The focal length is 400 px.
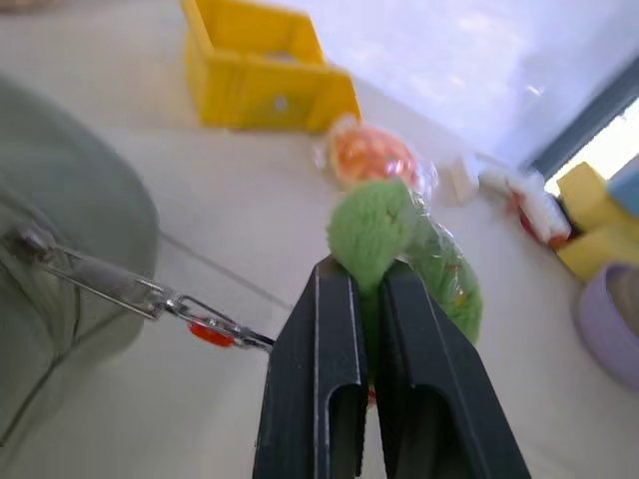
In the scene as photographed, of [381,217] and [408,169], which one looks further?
[408,169]

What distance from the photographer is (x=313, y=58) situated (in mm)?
445

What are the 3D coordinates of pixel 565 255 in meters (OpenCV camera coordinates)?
(0.315, 0.021, 0.490)

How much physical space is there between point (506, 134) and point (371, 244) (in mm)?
803

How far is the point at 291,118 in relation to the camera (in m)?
0.415

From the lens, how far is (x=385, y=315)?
2.79 inches

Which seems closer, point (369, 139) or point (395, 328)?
point (395, 328)

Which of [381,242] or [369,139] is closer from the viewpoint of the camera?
[381,242]

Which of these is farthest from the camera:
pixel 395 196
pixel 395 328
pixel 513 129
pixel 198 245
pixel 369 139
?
pixel 513 129

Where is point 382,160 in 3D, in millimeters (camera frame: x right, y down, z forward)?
(71, -81, 407)

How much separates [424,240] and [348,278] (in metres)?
0.034

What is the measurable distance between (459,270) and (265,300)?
0.188 meters

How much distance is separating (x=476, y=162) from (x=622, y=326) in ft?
0.815

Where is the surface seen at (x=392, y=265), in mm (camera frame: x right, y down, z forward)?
(16, 6, 81)

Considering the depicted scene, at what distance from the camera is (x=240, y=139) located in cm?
38.9

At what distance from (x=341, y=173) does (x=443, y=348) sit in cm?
32.7

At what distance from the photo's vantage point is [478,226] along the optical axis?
0.476 metres

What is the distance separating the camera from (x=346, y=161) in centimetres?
38.8

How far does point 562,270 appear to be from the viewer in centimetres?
49.3

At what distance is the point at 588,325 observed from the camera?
0.388 m

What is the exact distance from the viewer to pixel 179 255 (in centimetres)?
27.2

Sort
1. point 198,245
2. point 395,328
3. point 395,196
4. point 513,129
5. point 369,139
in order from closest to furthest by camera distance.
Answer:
1. point 395,328
2. point 395,196
3. point 198,245
4. point 369,139
5. point 513,129
